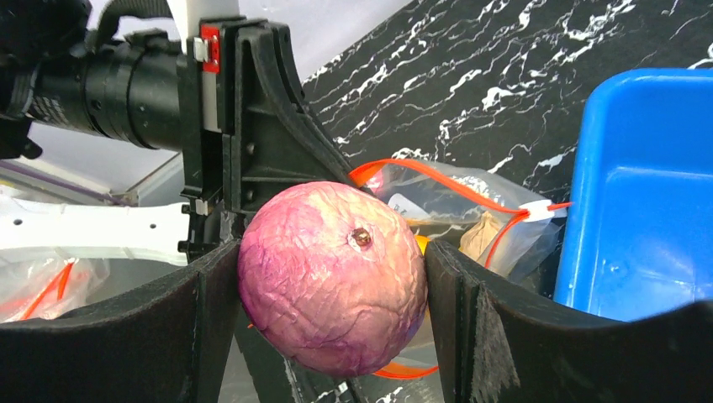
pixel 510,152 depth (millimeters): 465
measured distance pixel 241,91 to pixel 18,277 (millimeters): 728
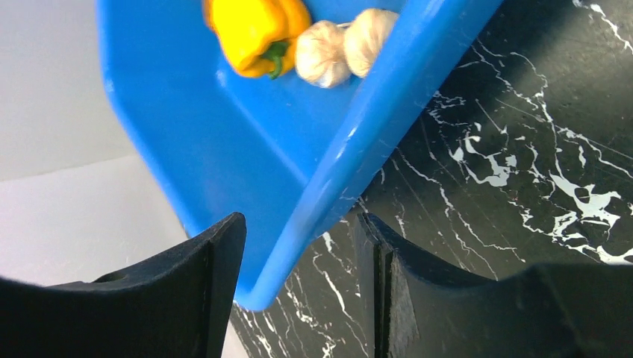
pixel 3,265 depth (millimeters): 515
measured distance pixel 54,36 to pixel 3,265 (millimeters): 382
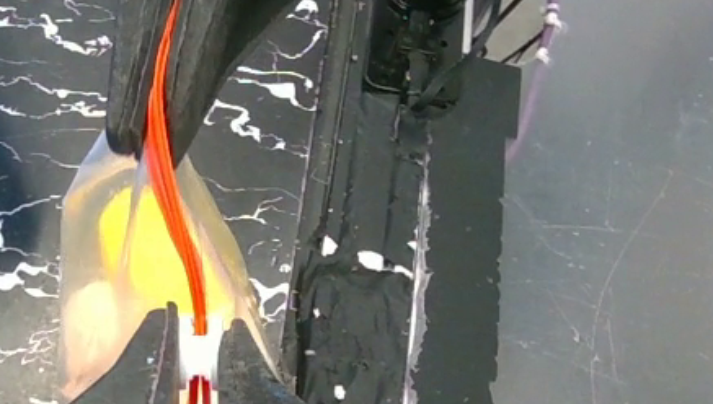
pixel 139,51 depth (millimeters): 135
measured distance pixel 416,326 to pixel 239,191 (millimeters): 142
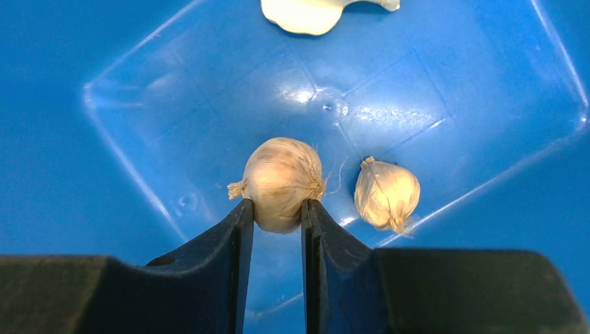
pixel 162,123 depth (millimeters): 238
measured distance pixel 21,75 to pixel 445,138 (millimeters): 294
